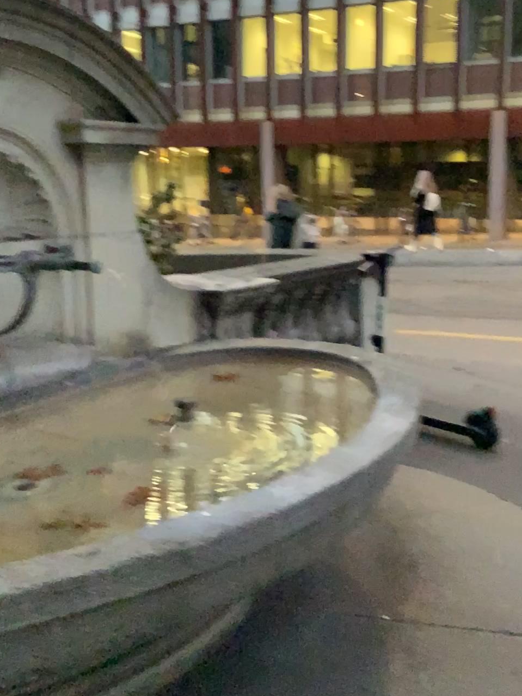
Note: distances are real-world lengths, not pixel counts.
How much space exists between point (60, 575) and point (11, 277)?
177cm

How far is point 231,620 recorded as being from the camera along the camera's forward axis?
306 cm

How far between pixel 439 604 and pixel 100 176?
85.1 inches

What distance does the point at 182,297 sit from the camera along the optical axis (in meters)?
4.22

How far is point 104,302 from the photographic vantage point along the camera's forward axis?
12.3 feet

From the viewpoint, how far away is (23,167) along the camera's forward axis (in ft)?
10.9

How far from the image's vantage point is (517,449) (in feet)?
16.1

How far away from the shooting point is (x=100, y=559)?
192 cm

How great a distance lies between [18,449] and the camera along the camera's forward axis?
3.44 metres

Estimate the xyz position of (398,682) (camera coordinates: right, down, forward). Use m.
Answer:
(0.43, 1.05, 2.77)

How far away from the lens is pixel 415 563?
3556 mm

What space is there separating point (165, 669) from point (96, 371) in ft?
4.59

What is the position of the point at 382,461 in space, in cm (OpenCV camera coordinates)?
(36, 34, 260)

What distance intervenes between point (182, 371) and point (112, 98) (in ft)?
4.36

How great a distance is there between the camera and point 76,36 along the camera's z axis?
3271mm

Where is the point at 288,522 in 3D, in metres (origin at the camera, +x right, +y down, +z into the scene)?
(0.07, 0.46, 2.31)
